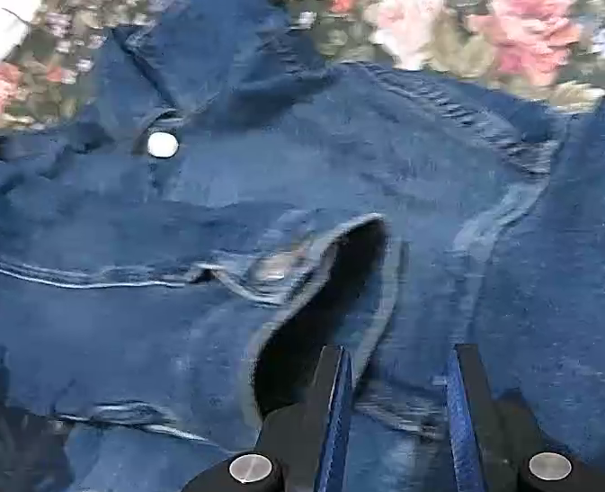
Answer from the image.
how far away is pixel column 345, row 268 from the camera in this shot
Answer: 8.4 in
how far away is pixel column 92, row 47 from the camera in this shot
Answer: 18.9 in
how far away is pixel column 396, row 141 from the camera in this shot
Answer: 9.6 in
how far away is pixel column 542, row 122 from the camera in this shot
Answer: 8.0 in
